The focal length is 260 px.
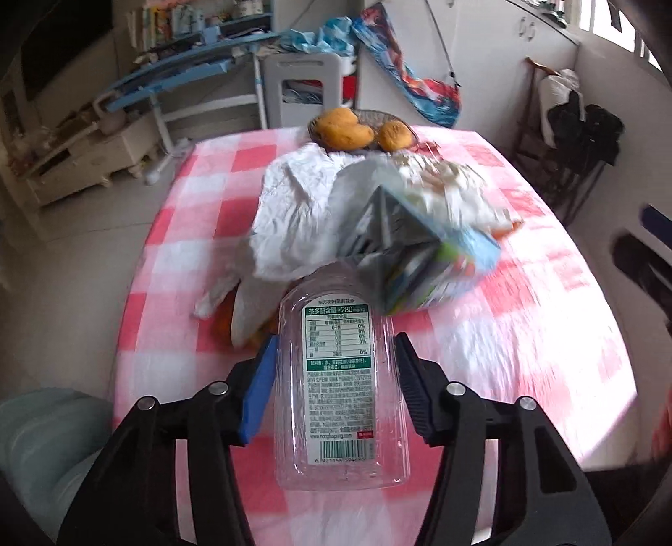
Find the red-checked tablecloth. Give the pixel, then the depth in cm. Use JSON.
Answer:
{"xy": [504, 345], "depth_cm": 16.1}

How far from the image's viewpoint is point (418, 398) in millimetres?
76

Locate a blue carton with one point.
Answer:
(424, 261)

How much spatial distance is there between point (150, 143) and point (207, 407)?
5.204 ft

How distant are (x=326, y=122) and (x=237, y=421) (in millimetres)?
332

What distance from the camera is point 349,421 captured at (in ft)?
0.301

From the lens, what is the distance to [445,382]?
7.8 cm

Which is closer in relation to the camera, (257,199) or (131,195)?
(257,199)

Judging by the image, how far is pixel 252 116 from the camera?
118.8cm

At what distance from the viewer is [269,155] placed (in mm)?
298

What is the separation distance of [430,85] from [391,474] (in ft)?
4.095

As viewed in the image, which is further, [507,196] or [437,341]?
[507,196]

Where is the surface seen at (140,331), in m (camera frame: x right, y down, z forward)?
(-0.153, 0.046, 0.158)

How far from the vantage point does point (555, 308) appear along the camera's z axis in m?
0.175

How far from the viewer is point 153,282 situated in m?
0.185

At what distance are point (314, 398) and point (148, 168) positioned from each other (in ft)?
5.141

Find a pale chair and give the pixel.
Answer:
(46, 445)

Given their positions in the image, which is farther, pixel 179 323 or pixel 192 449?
pixel 179 323

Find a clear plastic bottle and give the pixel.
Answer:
(338, 378)

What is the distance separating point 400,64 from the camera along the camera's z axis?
2.549 feet

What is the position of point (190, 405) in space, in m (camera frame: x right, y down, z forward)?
(-0.044, 0.041, 0.063)
